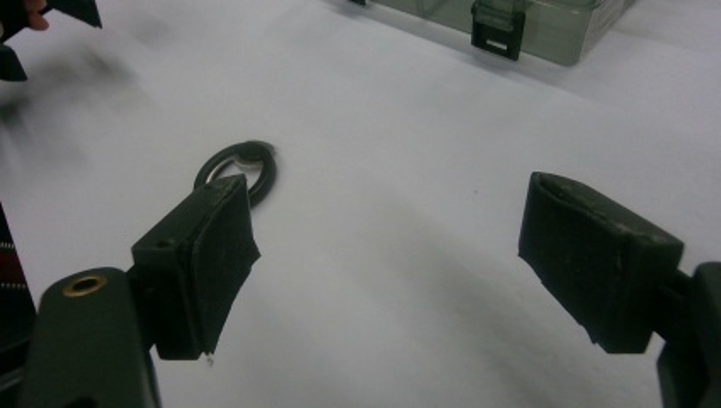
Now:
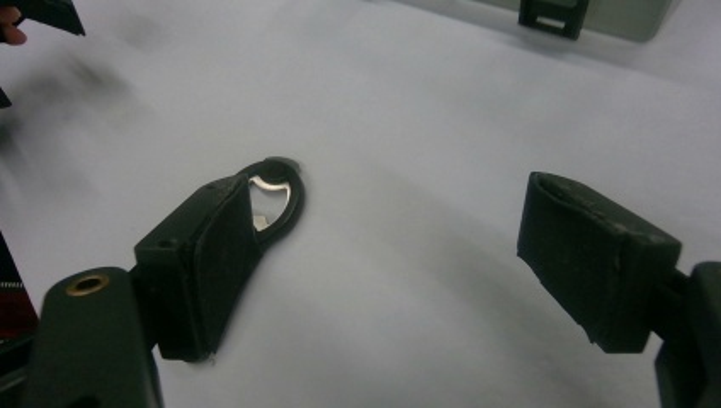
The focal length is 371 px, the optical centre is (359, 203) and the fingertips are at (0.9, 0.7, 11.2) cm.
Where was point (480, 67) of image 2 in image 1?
[437, 77]
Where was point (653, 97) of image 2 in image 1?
[572, 110]
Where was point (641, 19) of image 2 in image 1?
[567, 48]
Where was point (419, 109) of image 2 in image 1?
[383, 109]
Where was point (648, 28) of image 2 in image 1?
[573, 55]
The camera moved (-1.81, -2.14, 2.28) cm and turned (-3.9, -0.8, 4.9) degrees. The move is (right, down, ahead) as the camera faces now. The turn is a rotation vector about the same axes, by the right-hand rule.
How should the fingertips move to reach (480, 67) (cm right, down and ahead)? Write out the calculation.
Same point in image 1: (437, 77)
Lens distortion: small
Without the rotation = (437, 77) rotated by (3.9, 0.8, -4.9) degrees = (432, 41)
Parallax in x = 432 − 480 = -48 px
Pixels from centre = 432 − 359 = 73 px
Depth = (focal length × move right − pixels from centre × move ahead) / parallax = (371 × (-1.81) − 73 × 2.28) / (-48) = (-671.51 − 166.44) / (-48) = -837.95 / (-48) = 17.5 cm
Right of the camera = (x − centre x) × depth / focal length = (480 − 359) × 17.5 / 371 = 5.7 cm
Down from the camera = (y − centre y) × depth / focal length = (67 − 203) × 17.5 / 371 = -6.4 cm
Offset = (right, down, depth) − fingertips = (5.7, -6.4, 17.5) − (0.9, 0.7, 11.2) = (4.8, -7.1, 6.3) cm
Is that point where the fingertips would close? no
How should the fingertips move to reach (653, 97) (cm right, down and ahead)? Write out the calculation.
Same point in image 1: (572, 110)
Lens distortion: small
Without the rotation = (572, 110) rotated by (3.9, 0.8, -4.9) degrees = (574, 63)
Parallax in x = 574 − 653 = -79 px
Pixels from centre = 574 − 359 = 215 px
Depth = (focal length × move right − pixels from centre × move ahead) / parallax = (371 × (-1.81) − 215 × 2.28) / (-79) = (-671.51 − 490.2) / (-79) = -1161.71 / (-79) = 14.7 cm
Right of the camera ≈ 11.8 cm
Down from the camera ≈ -4.2 cm
Offset = (right, down, depth) − fingertips = (11.8, -4.2, 14.7) − (0.9, 0.7, 11.2) = (10.9, -4.9, 3.5) cm
Is that point where the fingertips would close? no
